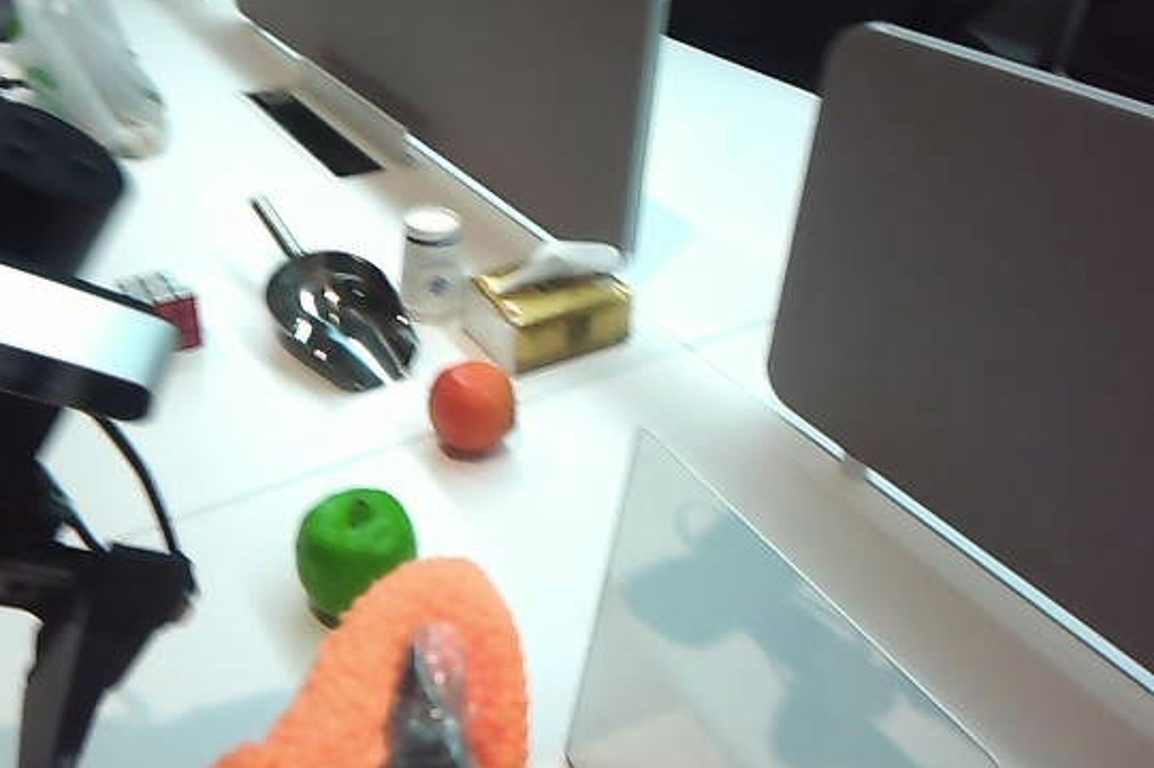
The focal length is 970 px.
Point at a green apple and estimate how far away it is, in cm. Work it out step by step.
Position in the image: (355, 536)
Edges: (303, 584), (398, 502)
Size in pixels = sqrt((398 - 303)^2 + (584 - 502)^2) = 125 px
Actual size ≈ 7.9 cm
Depth = focal length * actual size / size in pixels = 970 * 7.9 / 125 = 61.3 cm
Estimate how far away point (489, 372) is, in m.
0.78
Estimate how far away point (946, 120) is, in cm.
63.2
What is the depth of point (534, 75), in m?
1.05
